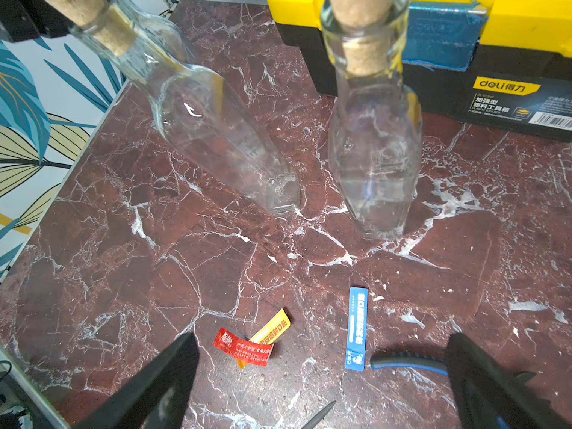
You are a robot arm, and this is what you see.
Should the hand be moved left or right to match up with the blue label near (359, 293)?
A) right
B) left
A
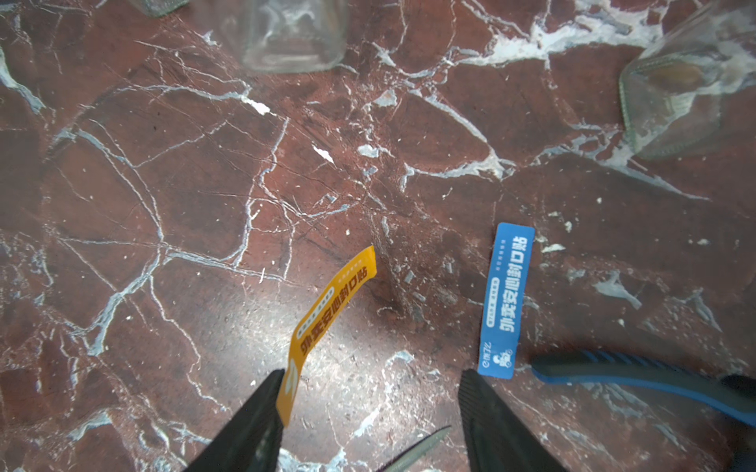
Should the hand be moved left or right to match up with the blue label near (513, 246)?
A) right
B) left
A
